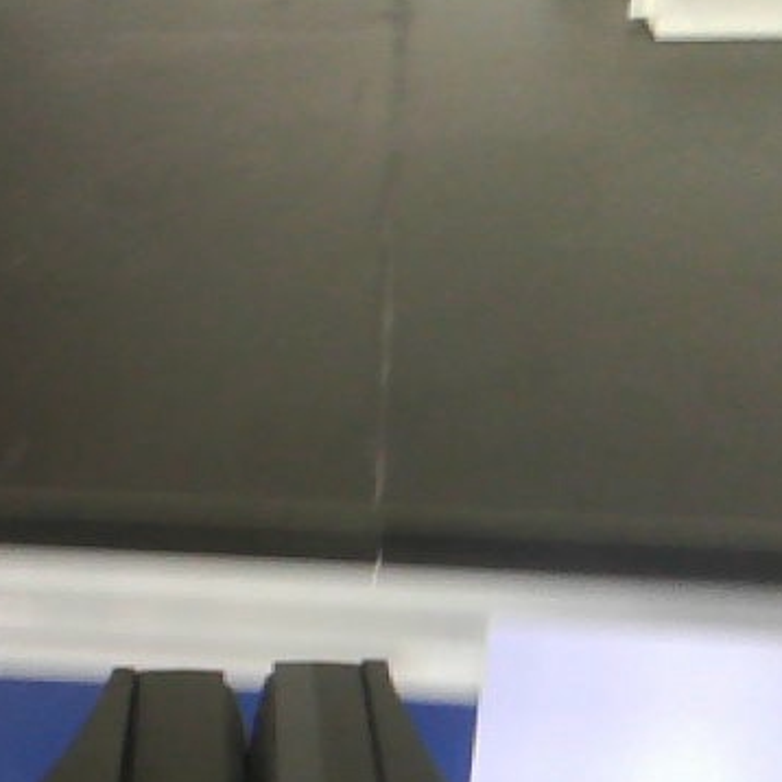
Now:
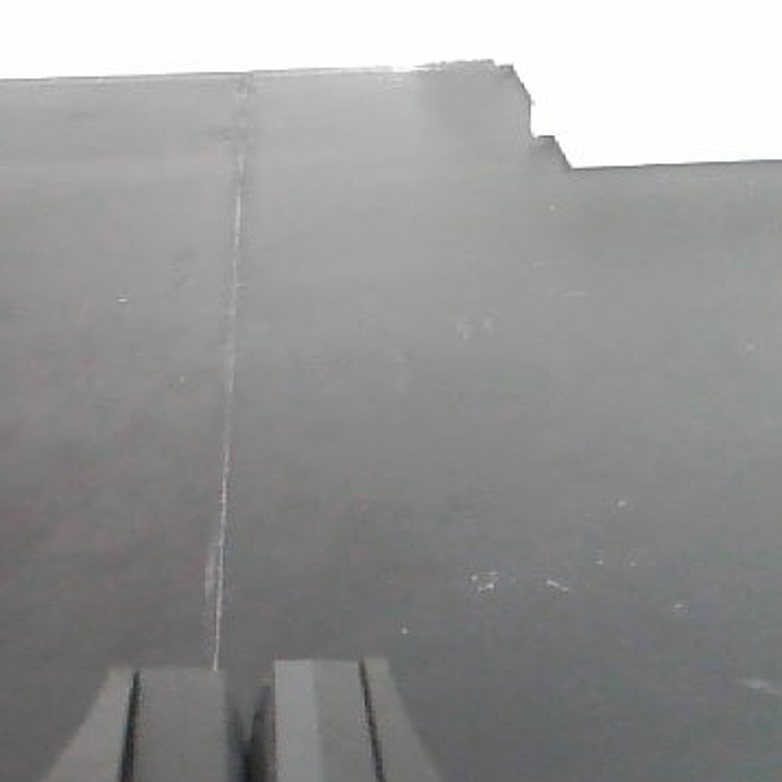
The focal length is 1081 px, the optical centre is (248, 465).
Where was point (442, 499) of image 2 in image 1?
[538, 211]
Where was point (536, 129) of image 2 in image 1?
[631, 15]
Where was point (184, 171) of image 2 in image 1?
[355, 39]
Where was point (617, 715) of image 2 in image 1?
[638, 302]
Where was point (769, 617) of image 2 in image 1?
[748, 265]
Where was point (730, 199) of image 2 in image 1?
[780, 62]
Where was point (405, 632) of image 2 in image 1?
[508, 267]
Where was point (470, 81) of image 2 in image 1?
out of view
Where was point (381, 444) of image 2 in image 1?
[498, 185]
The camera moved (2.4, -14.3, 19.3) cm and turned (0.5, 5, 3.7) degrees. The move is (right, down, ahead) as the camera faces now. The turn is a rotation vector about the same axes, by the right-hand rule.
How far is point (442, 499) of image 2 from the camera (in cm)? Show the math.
Same point in image 1: (538, 211)
Lens distortion: small
Without the rotation = (538, 211) rotated by (-0.5, -5, -3.7) degrees = (422, 211)
Shift in y = 211 − 499 = -288 px
Pixels from centre = 211 − 465 = -254 px
Depth = (focal length × move down − pixels from centre × move ahead) ÷ shift = (1081 × (-14.3) − (-254) × 19.3) ÷ (-288) = (-15458.3 − (-4902.2)) ÷ (-288) = -10556.1 ÷ (-288) = 36.7 cm
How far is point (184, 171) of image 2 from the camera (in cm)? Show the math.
Same point in image 1: (355, 39)
Lens distortion: small
Without the rotation = (355, 39) rotated by (-0.5, -5, -3.7) degrees = (233, 48)
Shift in y = 48 − 171 = -123 px
Pixels from centre = 48 − 465 = -417 px
Depth = (focal length × move down − pixels from centre × move ahead) ÷ shift = (1081 × (-14.3) − (-417) × 19.3) ÷ (-123) = (-15458.3 − (-8048.1)) ÷ (-123) = -7410.2 ÷ (-123) = 60.2 cm
